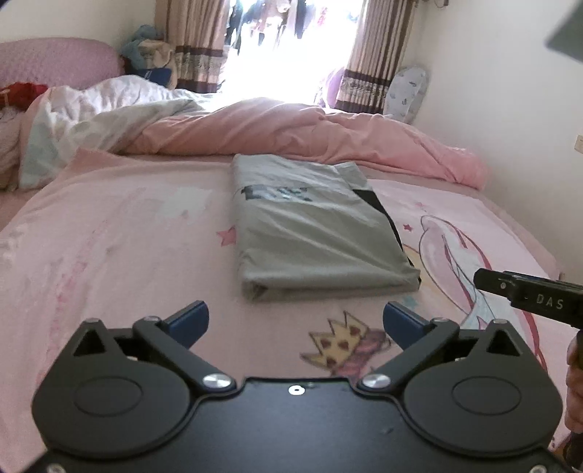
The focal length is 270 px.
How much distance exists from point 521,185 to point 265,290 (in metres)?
1.630

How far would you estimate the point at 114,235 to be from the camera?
36.6cm

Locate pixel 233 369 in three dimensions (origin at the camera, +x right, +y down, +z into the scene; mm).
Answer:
(-63, 139, 249)

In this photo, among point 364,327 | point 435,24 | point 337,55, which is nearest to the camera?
point 364,327

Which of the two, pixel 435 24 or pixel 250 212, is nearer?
pixel 250 212

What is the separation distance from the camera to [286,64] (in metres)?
2.735

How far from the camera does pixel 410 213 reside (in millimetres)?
607

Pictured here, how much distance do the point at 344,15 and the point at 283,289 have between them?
3.212 meters

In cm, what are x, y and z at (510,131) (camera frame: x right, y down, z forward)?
(135.7, -65.2, 118.5)

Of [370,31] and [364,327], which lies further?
[370,31]

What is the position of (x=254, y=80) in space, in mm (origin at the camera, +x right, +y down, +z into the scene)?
(-461, -1779, 2696)

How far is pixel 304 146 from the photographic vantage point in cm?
81.6

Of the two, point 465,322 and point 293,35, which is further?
point 293,35

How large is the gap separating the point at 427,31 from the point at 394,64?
539 mm

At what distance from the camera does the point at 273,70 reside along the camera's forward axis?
2.756m

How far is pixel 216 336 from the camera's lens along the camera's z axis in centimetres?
27.8

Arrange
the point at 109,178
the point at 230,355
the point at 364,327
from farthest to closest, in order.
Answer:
the point at 109,178 > the point at 364,327 > the point at 230,355

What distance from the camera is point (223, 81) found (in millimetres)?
2202

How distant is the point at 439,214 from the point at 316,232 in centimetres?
44.5

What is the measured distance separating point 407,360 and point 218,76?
2500 mm

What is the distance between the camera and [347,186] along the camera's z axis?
0.510m

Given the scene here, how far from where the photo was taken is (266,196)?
1.427ft

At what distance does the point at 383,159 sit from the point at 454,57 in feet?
5.685
